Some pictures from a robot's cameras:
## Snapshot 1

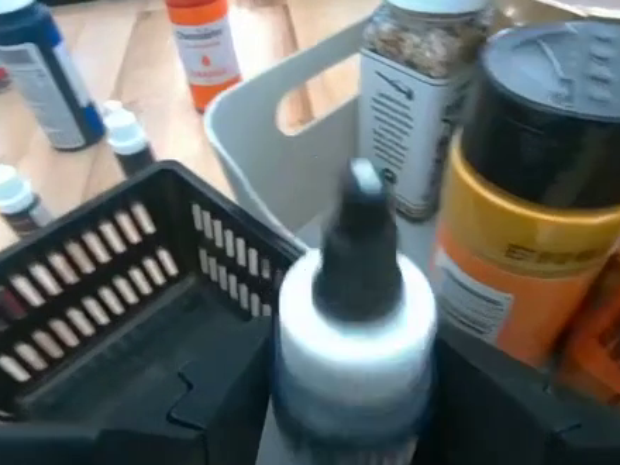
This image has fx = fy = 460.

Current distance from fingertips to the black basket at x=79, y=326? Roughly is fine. 5 in
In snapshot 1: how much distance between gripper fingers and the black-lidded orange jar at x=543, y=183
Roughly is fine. 2 in
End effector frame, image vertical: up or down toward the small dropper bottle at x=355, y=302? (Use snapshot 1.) up
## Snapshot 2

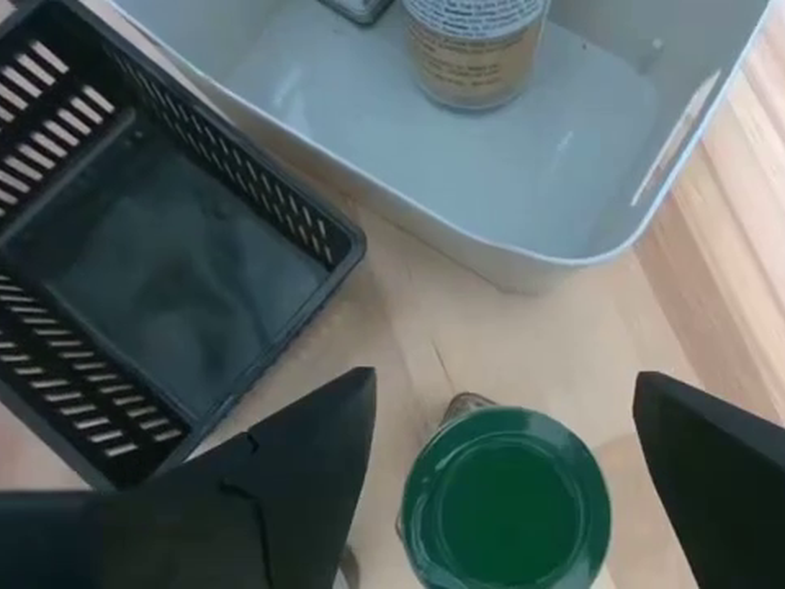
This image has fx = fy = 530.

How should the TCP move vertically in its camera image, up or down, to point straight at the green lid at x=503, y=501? down
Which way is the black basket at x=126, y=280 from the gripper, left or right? left
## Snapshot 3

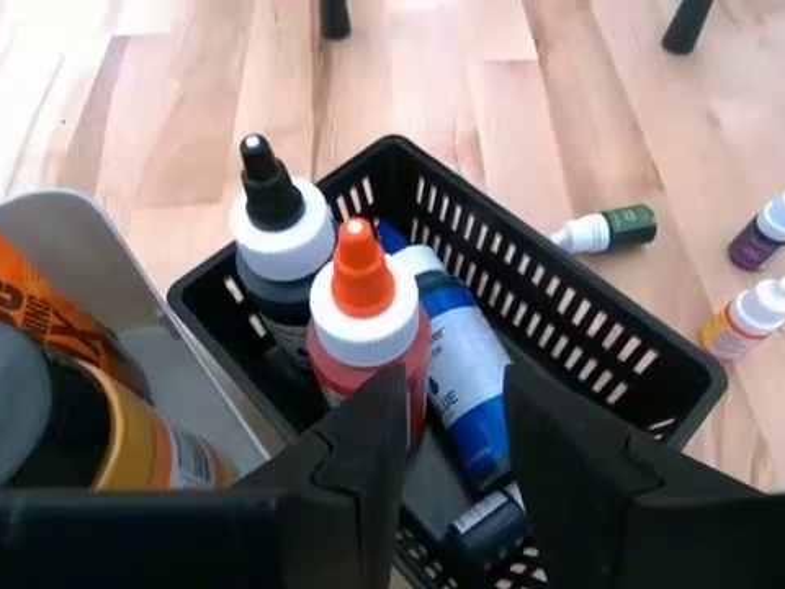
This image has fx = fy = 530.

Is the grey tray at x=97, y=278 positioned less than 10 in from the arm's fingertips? yes
